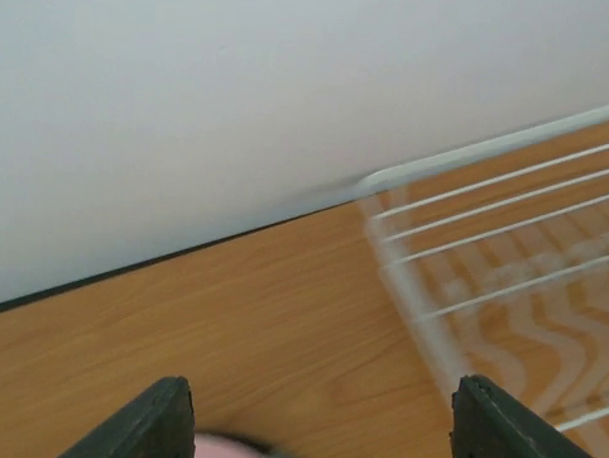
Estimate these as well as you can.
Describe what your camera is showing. Two dark gripper fingers reach over a brown wood-grain surface beside a pale wall, with a barred rack on the right and part of a pink object at the bottom edge.
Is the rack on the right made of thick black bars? No, its bars are thin and white.
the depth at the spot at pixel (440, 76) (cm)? 47.8
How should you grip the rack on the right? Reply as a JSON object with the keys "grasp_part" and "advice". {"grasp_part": "one of the bars", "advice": "Close the fingers across a single bar, then lift slowly so the rack doesn't tip or scrape the surface."}
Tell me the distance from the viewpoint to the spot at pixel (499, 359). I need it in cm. 37.9
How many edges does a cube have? A cube has twelve edges.
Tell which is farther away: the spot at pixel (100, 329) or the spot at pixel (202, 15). spot at pixel (100, 329)
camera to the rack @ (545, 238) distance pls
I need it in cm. 45.4
